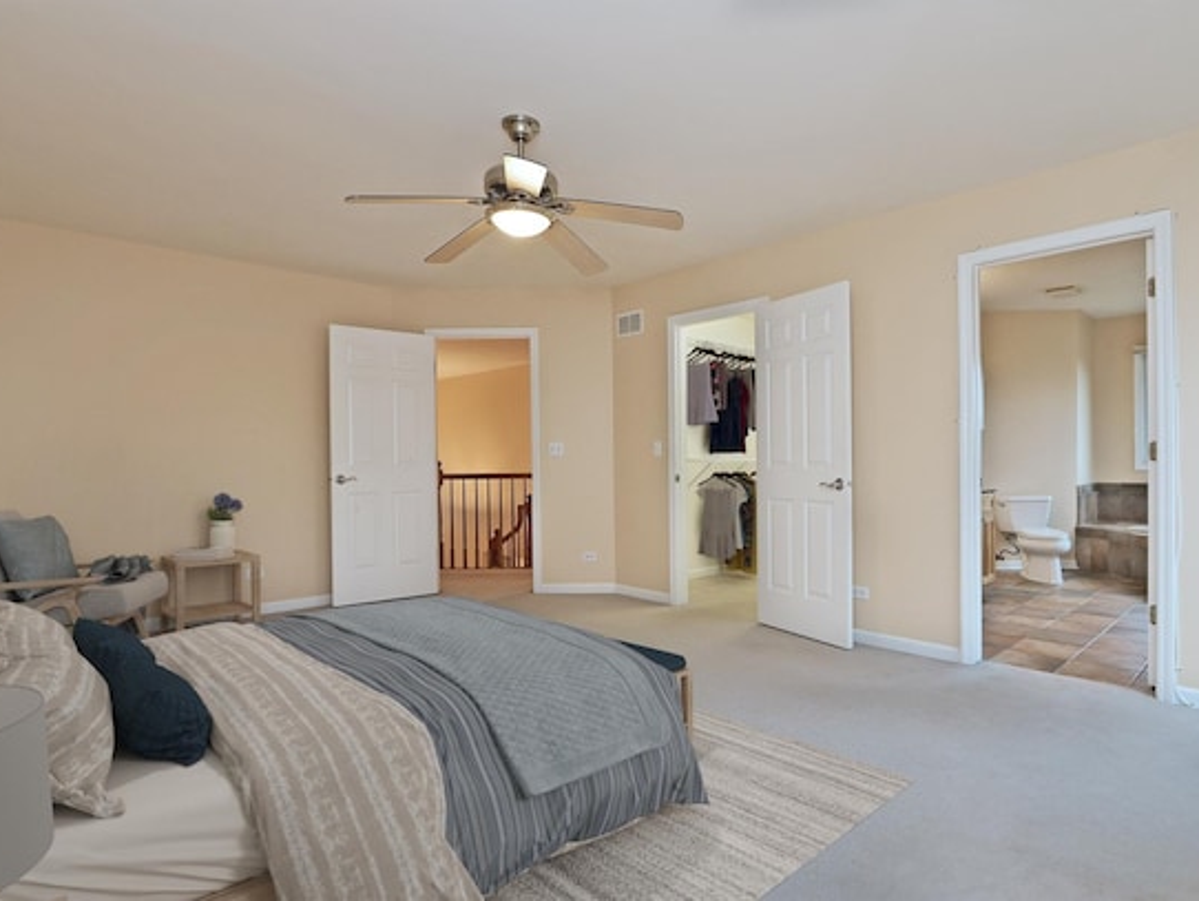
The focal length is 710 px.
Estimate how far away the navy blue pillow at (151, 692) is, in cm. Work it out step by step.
Edge pixels: (78, 620), (202, 758)
Actual size: about 39.5 cm
Apparent size = sqrt((202 - 78)^2 + (758 - 620)^2) = 186 px
Depth = focal length * actual size / apparent size = 710 * 39.5 / 186 = 150.8 cm
